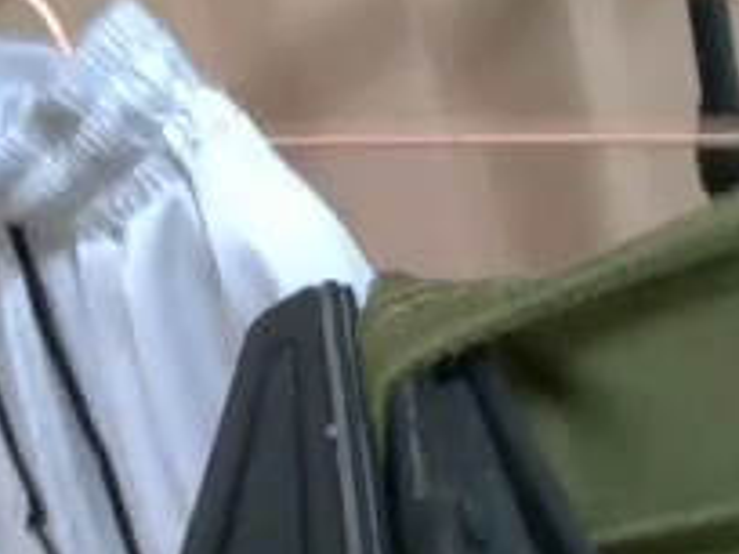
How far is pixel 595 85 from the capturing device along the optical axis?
0.871 meters

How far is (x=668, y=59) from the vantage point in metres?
0.909

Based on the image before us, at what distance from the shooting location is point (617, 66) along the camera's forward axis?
34.60 inches

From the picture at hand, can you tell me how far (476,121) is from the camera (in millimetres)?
823

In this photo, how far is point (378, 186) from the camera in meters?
0.794

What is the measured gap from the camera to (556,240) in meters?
0.883

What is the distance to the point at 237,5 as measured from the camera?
712 mm
